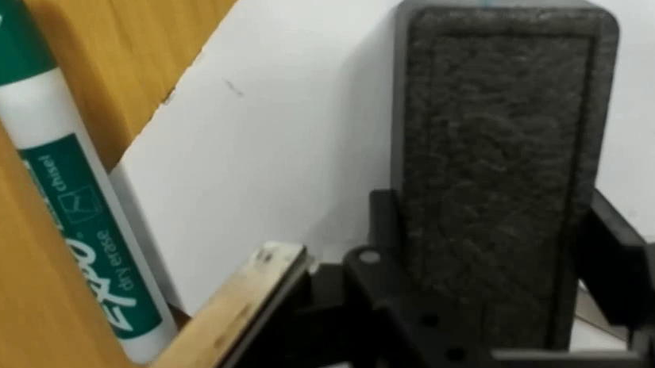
**Is the green marker at (78, 197) nearer to the camera than the black eraser at (501, 149), or the other way round? Answer in a sentence.**
The black eraser sits closer.

**Is point (163, 50) nearer to the camera than point (464, 77), or the other way round? Answer in a sentence.**
Point (464, 77) sits closer.

**Is point (280, 19) nearer to the camera than point (203, 262), or the other way round? Answer in a sentence.**
Point (280, 19) sits closer.

**Is point (243, 180) nearer to the camera than point (357, 265), or the other way round? Answer in a sentence.**
Point (357, 265) sits closer.

**Point (134, 97) — depth? Tell me briefly.**
About 17.7 cm.

**Measure the green marker at (78, 197) to the black eraser at (501, 149), straight line. Tell me briefly.**
Roughly 11.6 cm in a straight line.

